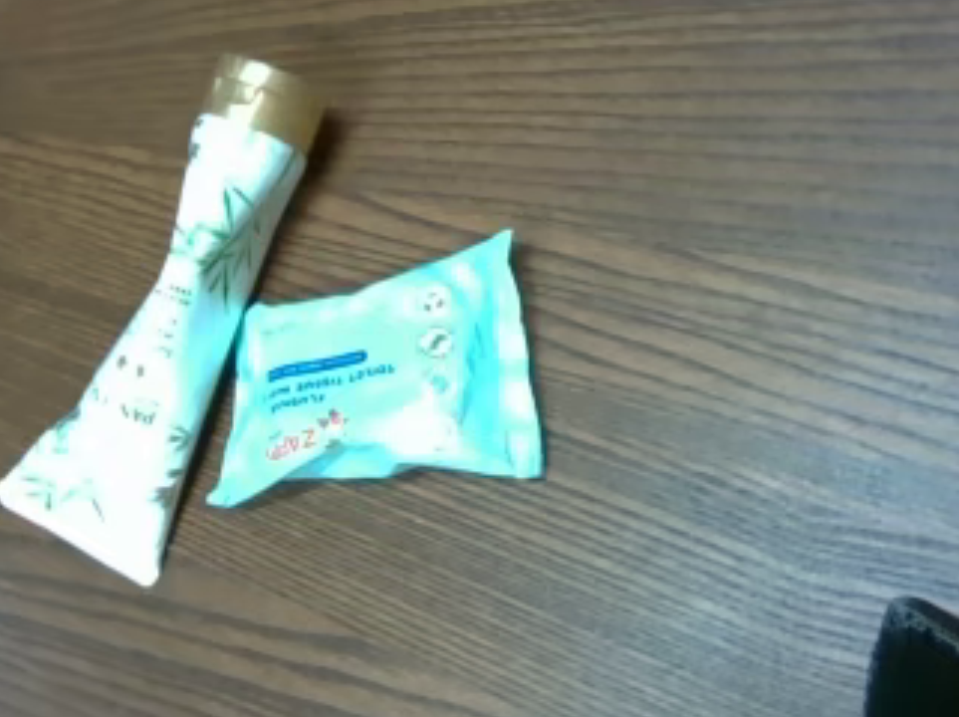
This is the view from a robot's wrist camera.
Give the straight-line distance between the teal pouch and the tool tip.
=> 249 mm away.
